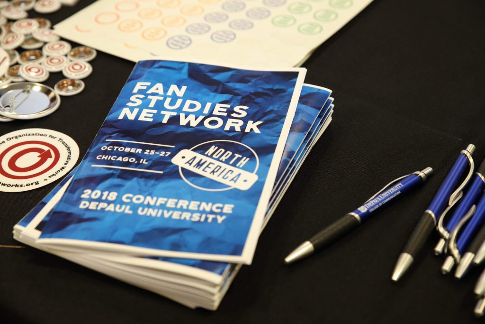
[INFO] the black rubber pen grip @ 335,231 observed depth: 19.7 inches.
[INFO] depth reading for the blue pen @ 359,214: 20.1 inches.
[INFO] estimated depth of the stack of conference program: 18.2 inches.
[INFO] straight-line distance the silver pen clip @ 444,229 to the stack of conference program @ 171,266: 7.6 inches.
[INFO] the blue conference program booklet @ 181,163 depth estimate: 20.6 inches.
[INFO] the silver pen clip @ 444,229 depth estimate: 19.6 inches.
